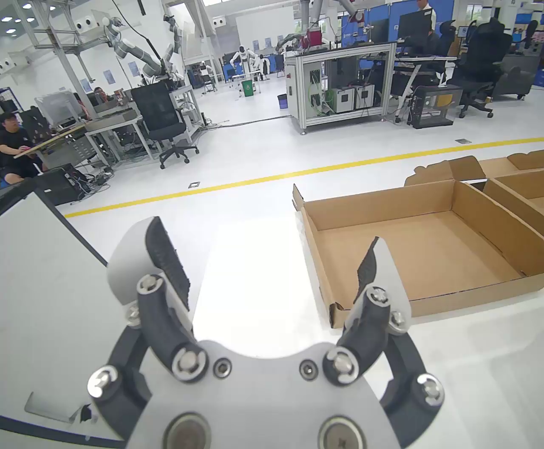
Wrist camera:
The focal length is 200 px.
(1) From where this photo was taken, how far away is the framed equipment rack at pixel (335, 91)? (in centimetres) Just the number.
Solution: 276.0
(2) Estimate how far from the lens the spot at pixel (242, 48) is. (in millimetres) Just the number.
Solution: 5317
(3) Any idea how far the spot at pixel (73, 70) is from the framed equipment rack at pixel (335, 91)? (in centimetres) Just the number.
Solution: 424.5
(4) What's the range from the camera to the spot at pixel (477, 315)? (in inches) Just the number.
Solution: 9.9
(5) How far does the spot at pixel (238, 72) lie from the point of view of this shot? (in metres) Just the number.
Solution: 6.119
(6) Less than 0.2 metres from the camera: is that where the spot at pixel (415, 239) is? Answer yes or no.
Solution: no
